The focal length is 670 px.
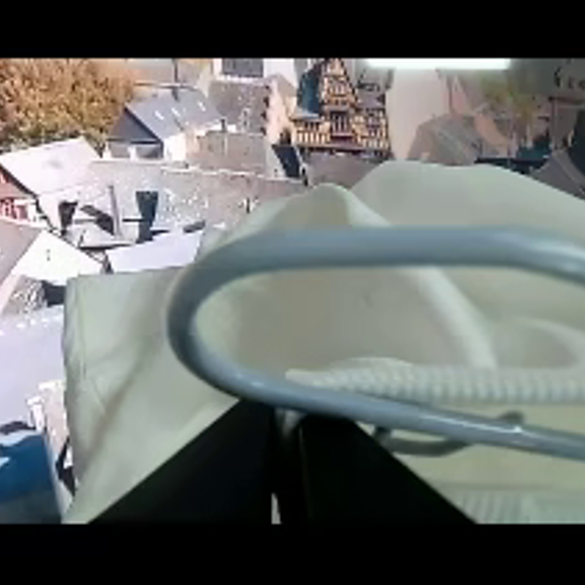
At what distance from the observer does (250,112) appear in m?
0.399

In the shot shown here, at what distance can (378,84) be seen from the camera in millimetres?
452

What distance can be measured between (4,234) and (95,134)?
0.071m

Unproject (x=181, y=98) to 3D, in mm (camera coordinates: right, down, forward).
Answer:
(-62, -109, 374)

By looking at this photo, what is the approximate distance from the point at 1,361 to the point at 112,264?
0.245ft

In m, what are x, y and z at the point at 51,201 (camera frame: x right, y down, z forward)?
(-0.123, -0.047, 0.335)

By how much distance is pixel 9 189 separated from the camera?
325mm

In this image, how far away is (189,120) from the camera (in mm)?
377

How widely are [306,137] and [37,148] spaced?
166 mm

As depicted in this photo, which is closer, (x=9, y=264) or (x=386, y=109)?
(x=9, y=264)

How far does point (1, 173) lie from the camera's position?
1.057 ft

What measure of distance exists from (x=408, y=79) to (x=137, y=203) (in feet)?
0.723

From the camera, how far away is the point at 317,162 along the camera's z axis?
42.5cm

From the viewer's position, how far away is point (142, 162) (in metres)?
0.362

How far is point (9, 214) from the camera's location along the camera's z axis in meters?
0.325

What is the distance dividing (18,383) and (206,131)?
17.3 cm

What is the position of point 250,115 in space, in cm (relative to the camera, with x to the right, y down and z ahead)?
(-2.5, -10.6, 39.9)

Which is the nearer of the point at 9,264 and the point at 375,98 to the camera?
the point at 9,264

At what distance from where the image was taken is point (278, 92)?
1.344ft

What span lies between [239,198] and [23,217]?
12.4 centimetres
